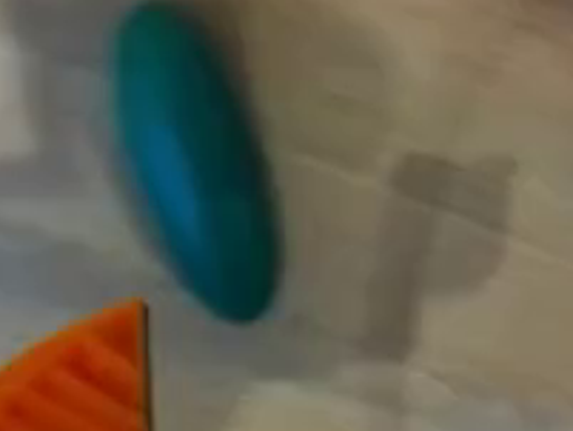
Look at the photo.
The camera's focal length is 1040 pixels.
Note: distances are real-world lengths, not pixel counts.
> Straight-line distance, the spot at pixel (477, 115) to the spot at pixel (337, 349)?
0.079 metres
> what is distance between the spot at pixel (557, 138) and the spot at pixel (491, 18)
0.043 metres
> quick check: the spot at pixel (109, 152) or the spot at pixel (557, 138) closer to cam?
the spot at pixel (109, 152)
